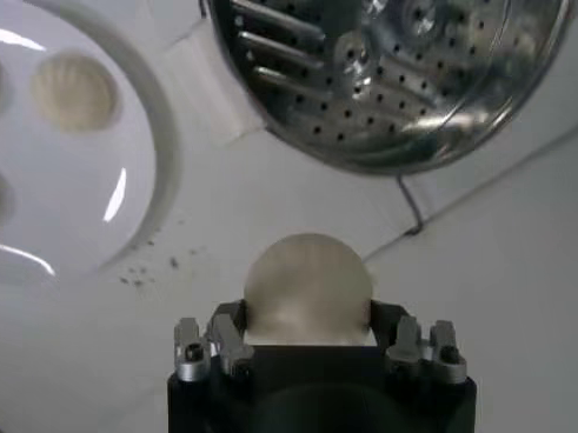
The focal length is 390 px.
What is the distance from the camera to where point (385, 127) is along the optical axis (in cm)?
37.0

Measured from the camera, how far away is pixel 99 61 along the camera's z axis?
1.371ft

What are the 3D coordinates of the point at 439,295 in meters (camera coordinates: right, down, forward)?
(0.249, 0.131, 0.641)

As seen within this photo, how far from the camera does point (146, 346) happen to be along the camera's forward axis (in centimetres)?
55.2

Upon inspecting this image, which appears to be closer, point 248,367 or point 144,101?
point 248,367

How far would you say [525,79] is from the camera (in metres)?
0.322

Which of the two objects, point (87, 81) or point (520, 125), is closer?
point (87, 81)

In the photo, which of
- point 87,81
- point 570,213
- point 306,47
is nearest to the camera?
point 306,47

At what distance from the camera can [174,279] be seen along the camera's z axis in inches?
20.91

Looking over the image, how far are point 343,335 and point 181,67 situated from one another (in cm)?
22.0

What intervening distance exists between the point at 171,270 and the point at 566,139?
0.627m

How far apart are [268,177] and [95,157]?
0.689 ft

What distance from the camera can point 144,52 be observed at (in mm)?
444

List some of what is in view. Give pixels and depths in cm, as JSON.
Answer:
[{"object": "bun", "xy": [306, 291], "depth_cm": 22.6}]

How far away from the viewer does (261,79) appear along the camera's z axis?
0.342m

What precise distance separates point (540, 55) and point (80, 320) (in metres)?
0.590

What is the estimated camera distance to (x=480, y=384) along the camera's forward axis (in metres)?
0.724

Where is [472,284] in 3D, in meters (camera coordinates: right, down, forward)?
(0.308, 0.114, 0.650)
